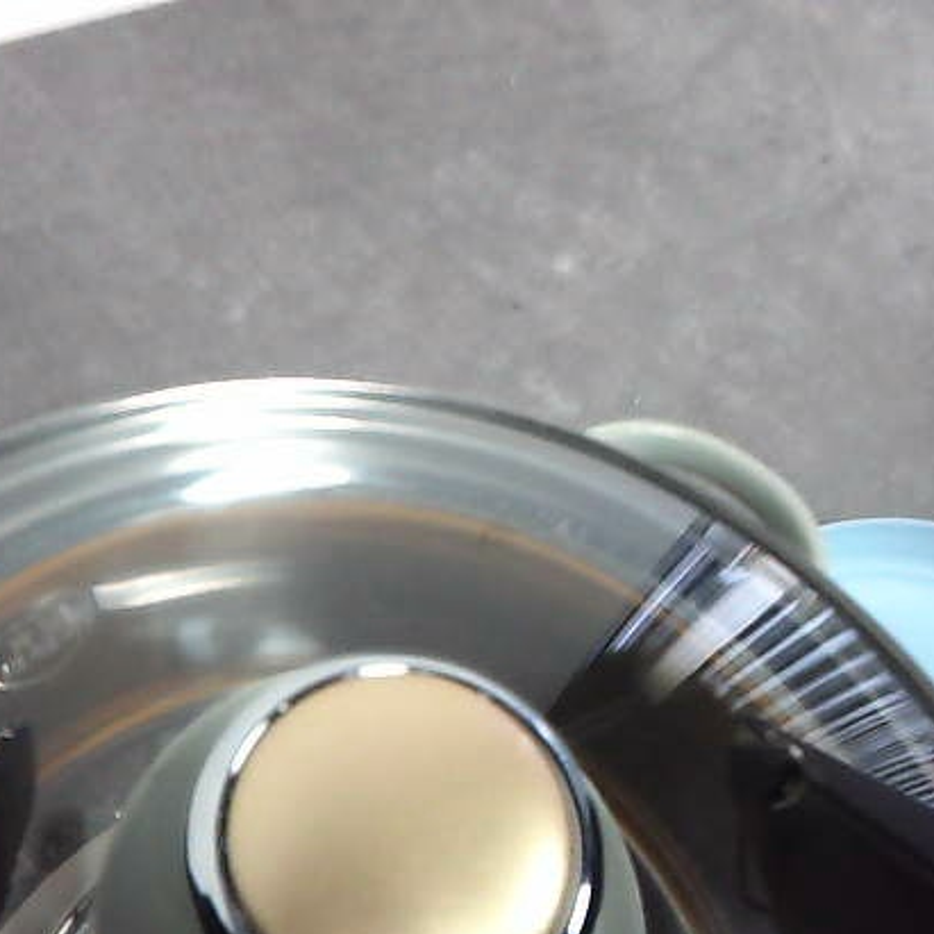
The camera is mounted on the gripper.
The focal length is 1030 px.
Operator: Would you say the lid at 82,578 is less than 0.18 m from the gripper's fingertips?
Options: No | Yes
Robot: Yes
